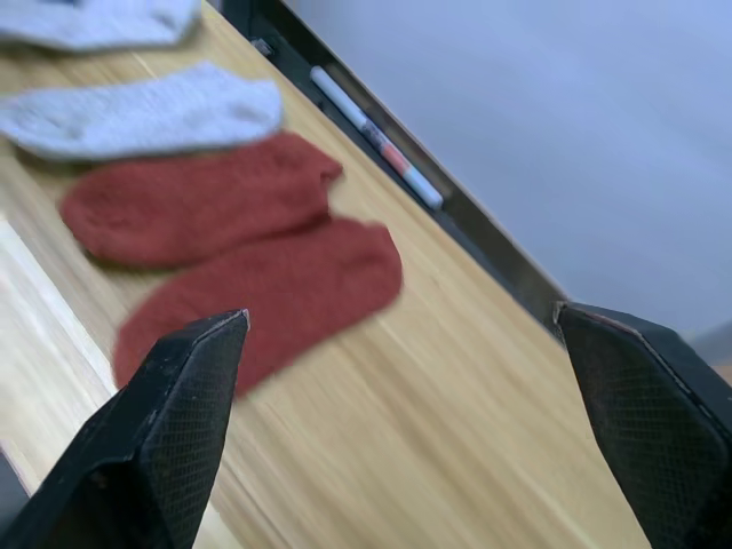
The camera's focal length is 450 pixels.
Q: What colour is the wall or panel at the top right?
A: Pale bluish grey
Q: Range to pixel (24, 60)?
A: 33.4 cm
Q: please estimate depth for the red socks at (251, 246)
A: 30.0 cm
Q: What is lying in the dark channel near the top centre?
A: It is a slim white stick with a reddish band, resembling a pen or marker.
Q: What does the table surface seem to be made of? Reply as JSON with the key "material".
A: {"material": "wood"}
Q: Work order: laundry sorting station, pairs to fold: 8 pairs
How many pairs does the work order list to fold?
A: The work order lists 8 pairs to fold.
